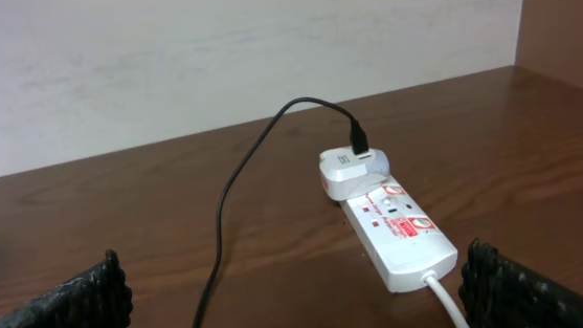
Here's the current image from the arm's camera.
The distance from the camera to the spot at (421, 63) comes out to 63.4 cm.
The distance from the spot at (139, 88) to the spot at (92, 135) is 12.2 cm.
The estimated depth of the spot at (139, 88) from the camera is 55.8 cm.
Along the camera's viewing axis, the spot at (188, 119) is 60.0 cm out.
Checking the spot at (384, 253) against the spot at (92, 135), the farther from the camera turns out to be the spot at (92, 135).
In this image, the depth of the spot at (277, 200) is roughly 41.0 cm.
